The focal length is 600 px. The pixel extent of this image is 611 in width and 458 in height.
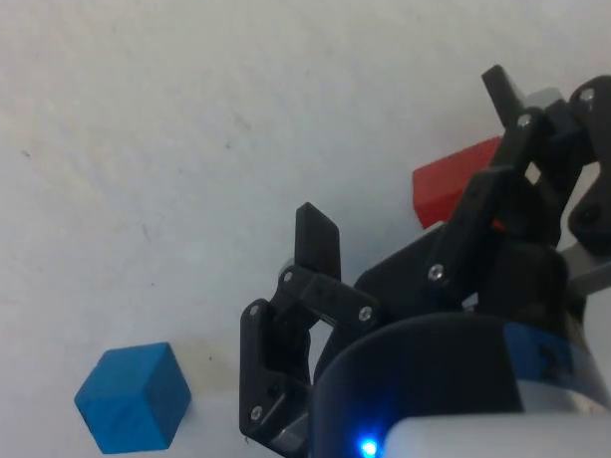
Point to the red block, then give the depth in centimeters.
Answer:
[451,186], 29.1 centimeters

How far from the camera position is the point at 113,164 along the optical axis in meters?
0.36

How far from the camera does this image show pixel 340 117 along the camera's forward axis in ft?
1.07

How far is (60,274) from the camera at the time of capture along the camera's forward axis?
402 millimetres

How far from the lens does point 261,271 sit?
1.243ft

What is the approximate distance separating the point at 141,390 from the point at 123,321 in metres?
0.06

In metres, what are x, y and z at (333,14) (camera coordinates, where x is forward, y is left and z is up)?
(0.305, -0.014, 0.107)

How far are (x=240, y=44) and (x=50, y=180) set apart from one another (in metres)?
0.15

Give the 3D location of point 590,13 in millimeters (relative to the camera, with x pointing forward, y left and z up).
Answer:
(289, -134, 102)

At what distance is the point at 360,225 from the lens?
13.96 inches

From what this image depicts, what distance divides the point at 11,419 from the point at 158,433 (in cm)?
16.2

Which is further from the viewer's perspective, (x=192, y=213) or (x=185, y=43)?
(x=192, y=213)

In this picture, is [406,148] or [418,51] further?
[406,148]

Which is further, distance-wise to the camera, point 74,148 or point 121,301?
point 121,301

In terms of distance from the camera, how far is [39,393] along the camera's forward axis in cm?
45.6

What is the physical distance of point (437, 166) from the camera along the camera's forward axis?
0.32 metres

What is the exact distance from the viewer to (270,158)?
0.34 metres

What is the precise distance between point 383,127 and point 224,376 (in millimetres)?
209
